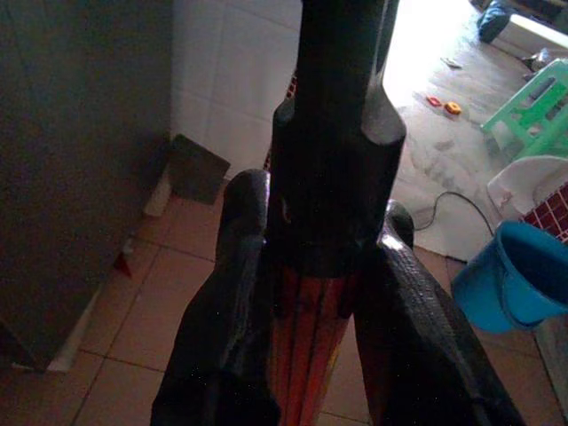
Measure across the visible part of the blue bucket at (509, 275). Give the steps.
Actual size ≈ 28.0 cm
Endpoints: (509, 221), (509, 330)
Size in the image = 330 - 221 = 109 px
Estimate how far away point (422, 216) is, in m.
1.201
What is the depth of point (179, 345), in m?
0.063
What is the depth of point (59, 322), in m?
0.556
